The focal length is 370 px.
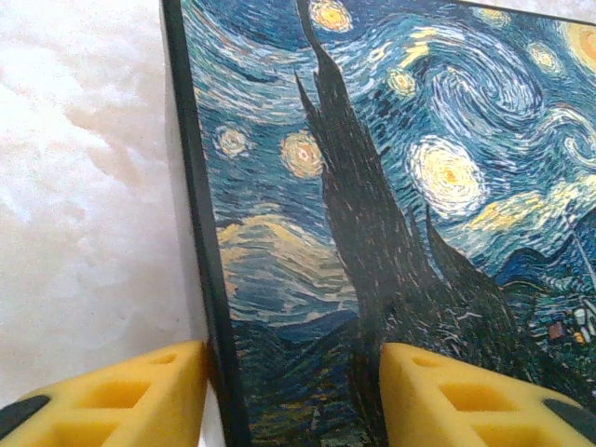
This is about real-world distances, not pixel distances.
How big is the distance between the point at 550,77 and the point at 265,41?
0.127 meters

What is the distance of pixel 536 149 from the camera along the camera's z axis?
0.464ft

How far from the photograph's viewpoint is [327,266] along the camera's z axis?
97 mm

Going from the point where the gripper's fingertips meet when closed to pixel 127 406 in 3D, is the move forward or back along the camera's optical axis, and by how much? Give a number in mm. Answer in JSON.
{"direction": "back", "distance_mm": 20}

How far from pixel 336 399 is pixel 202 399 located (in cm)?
3.3

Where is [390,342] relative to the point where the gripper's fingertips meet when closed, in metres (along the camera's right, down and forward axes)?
(0.025, -0.004, 0.003)

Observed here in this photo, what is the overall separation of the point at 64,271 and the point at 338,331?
0.416 ft

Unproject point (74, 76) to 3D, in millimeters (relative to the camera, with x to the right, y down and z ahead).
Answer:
(-112, -77, 187)

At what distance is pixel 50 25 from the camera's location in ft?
0.631

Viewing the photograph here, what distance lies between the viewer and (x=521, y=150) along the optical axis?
0.139 m

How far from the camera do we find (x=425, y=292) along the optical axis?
104 millimetres

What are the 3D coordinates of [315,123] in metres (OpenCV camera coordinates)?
(0.007, -0.031, 0.112)

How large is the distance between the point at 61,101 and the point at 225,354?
0.546 ft

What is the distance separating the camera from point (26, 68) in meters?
0.180

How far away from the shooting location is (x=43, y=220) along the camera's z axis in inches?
6.30

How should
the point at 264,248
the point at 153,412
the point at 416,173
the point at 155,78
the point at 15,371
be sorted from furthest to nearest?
the point at 155,78
the point at 15,371
the point at 416,173
the point at 264,248
the point at 153,412

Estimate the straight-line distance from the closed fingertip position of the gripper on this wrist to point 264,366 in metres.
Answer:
0.011

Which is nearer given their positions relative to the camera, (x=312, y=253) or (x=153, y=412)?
(x=153, y=412)

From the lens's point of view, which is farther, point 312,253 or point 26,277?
point 26,277

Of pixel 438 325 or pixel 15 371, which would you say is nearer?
pixel 438 325

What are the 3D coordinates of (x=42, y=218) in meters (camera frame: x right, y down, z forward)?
(-0.110, -0.004, 0.160)

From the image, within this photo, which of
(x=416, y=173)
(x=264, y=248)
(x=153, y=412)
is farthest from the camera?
(x=416, y=173)

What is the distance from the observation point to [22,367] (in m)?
0.140

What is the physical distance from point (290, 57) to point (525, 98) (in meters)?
0.102

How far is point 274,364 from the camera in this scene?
8.6cm

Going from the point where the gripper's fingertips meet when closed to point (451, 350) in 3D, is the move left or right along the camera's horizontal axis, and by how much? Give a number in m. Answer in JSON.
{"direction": "right", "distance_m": 0.043}

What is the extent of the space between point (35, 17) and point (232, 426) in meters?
0.226
